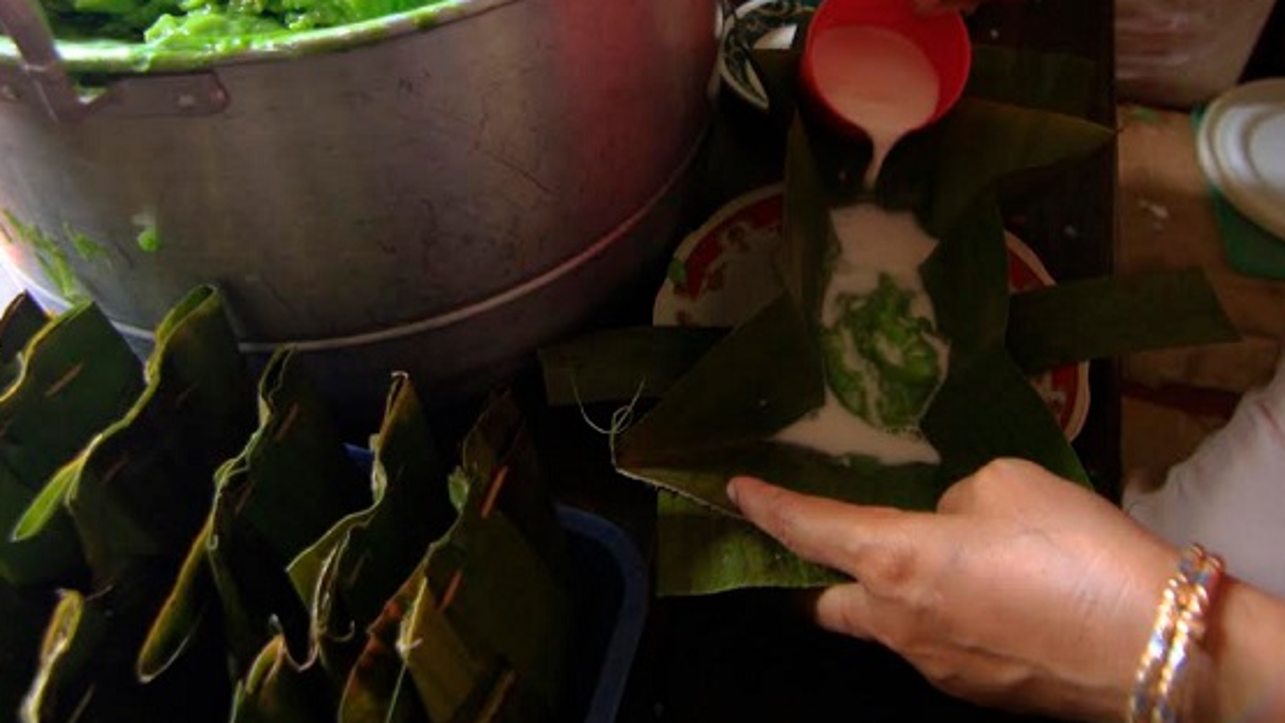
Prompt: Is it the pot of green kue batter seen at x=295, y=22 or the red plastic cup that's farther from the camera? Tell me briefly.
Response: I think the red plastic cup.

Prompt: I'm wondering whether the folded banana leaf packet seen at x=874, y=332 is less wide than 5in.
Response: No

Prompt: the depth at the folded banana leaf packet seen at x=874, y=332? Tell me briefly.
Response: Close to 23.5in.

